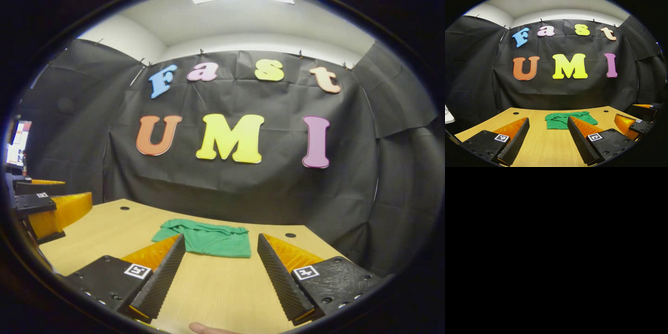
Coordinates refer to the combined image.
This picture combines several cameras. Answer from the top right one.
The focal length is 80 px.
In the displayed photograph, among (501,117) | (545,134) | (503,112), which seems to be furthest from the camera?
(503,112)

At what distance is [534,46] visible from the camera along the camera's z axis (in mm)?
711

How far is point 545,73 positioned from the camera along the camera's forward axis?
2.328 ft

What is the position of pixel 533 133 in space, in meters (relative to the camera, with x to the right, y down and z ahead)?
(-0.121, 0.313, 0.307)

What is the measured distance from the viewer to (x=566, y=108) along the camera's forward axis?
27.31 inches

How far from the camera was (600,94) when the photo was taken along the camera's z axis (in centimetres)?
67.9

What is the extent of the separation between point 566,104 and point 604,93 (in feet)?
1.447

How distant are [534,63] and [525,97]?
0.402 meters

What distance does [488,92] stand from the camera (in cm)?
54.5

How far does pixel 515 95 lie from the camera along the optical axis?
0.682 metres

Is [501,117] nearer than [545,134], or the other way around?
[545,134]

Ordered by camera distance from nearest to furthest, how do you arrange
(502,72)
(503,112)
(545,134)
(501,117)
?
1. (545,134)
2. (501,117)
3. (503,112)
4. (502,72)

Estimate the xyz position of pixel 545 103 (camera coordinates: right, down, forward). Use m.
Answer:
(-0.101, 0.220, 0.695)

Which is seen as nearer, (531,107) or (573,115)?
(573,115)

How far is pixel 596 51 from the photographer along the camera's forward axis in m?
0.663

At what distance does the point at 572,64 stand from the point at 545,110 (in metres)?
0.572

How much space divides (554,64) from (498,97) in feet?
2.487

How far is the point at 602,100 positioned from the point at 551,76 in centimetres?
61.7

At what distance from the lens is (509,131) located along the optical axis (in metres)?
0.073

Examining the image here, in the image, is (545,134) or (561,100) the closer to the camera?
(545,134)

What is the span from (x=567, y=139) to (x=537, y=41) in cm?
101.7

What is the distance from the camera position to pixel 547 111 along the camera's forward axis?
0.639m

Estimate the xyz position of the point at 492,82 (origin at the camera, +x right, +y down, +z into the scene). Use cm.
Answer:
(-71.0, -1.5, 60.5)
